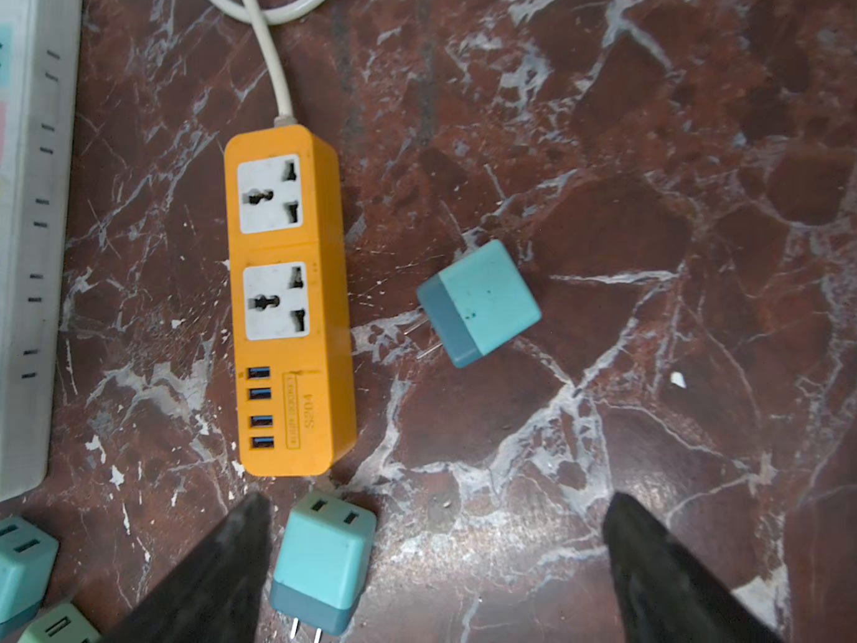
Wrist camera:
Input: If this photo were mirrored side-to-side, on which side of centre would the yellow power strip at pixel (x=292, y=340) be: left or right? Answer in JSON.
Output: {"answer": "right"}
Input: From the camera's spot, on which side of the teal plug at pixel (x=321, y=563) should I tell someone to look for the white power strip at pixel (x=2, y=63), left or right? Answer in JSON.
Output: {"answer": "left"}
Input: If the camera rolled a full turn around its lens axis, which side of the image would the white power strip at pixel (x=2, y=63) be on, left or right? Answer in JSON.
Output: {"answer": "left"}
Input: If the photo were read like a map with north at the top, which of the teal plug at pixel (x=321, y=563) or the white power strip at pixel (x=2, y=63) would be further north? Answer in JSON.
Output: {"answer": "the white power strip"}
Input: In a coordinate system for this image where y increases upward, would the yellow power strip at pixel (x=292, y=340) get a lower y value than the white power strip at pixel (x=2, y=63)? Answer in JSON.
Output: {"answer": "yes"}
